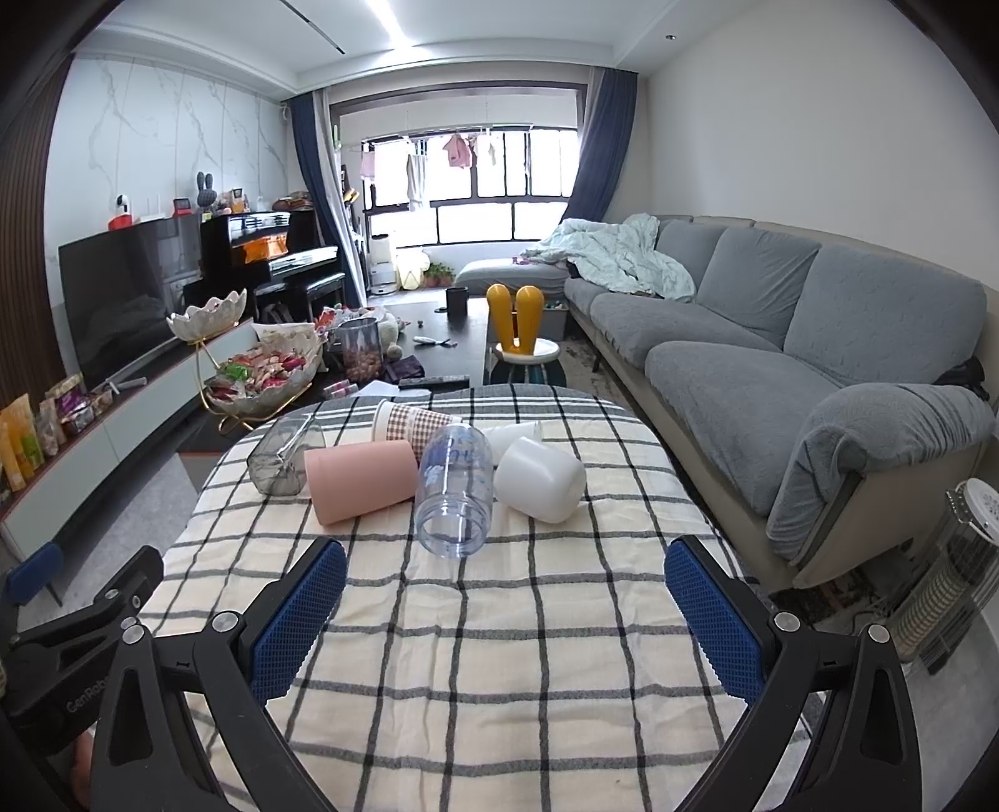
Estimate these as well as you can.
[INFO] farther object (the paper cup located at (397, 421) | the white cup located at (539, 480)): The paper cup
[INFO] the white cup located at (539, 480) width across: 7.8 cm
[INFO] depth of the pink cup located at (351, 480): 32.8 cm
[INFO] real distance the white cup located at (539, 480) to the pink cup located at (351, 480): 16.8 cm
